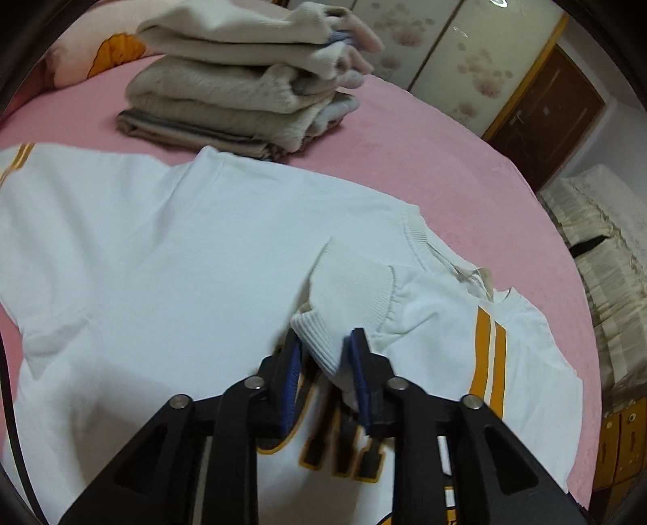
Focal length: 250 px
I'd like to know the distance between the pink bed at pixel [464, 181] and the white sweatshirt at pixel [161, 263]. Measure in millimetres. 432mm
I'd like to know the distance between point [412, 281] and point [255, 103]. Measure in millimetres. 181mm
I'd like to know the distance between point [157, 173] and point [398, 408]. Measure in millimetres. 202mm
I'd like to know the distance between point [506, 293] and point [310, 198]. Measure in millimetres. 219mm
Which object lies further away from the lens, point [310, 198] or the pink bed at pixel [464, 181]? the pink bed at pixel [464, 181]
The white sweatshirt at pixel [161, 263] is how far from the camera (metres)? 0.118m
